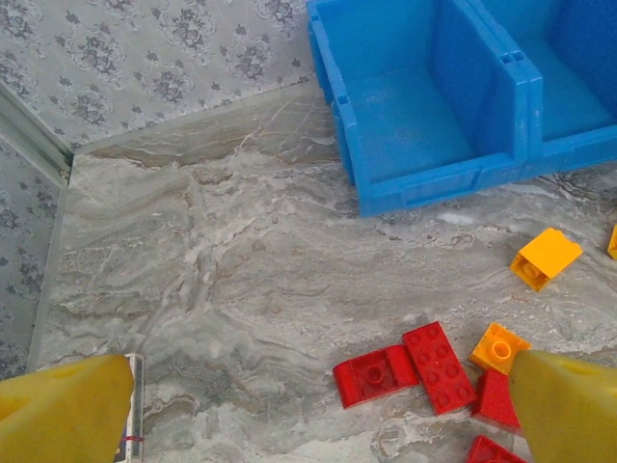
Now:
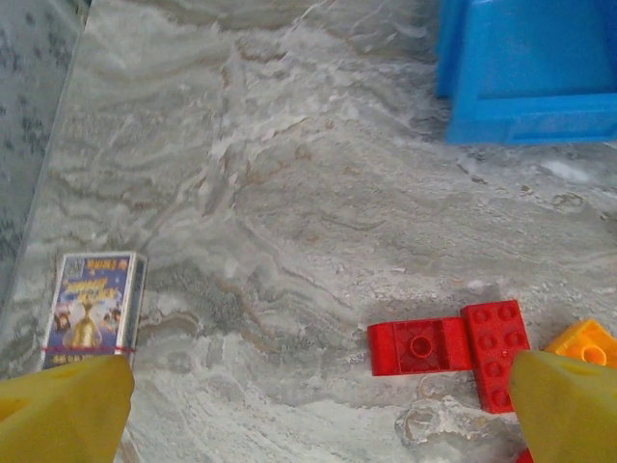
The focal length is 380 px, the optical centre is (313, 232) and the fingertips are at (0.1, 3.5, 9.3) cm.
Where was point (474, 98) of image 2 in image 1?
[368, 183]
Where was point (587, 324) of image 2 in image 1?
[491, 326]
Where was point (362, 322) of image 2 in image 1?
[328, 368]
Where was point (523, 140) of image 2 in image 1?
[415, 204]
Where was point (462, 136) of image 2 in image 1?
[369, 210]
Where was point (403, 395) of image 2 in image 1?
[372, 420]
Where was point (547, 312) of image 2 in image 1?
[466, 326]
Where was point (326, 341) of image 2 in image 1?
[302, 391]
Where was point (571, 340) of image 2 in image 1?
[483, 342]
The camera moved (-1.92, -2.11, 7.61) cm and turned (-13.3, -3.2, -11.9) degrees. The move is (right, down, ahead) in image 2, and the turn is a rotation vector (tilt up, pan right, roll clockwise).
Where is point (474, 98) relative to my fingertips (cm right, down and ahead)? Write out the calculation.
In image 1: (368, 183)
Lens distortion: small
Corrected for the turn = (368, 183) rotated by (13.3, 3.2, 11.9) degrees = (413, 104)
Shift in x = 413 − 474 = -61 px
Pixels from centre = 413 − 313 = 100 px
Depth = (focal length × move right − pixels from centre × move ahead) / shift = (380 × (-1.92) − 100 × 7.61) / (-61) = (-729.6 − 761) / (-61) = -1490.6 / (-61) = 24.4 cm
Right of the camera ≈ 10.5 cm
Down from the camera ≈ -8.6 cm
From the fingertips = (right, down, depth) − fingertips = (10.5, -8.6, 24.4) − (0.1, 3.5, 9.3) = (10.4, -12.1, 15.1) cm
Between the fingers? no
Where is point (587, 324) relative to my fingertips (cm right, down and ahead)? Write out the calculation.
In image 1: (491, 326)
Lens distortion: small
Corrected for the turn = (491, 326) rotated by (13.3, 3.2, 11.9) degrees = (496, 274)
Shift in x = 496 − 587 = -91 px
Pixels from centre = 496 − 313 = 183 px
Depth = (focal length × move right − pixels from centre × move ahead) / shift = (380 × (-1.92) − 183 × 7.61) / (-91) = (-729.6 − 1392.63) / (-91) = -2122.23 / (-91) = 23.3 cm
Right of the camera ≈ 17.1 cm
Down from the camera ≈ 5.8 cm
From the fingertips = (right, down, depth) − fingertips = (17.1, 5.8, 23.3) − (0.1, 3.5, 9.3) = (17.0, 2.3, 14.0) cm
Between the fingers? no
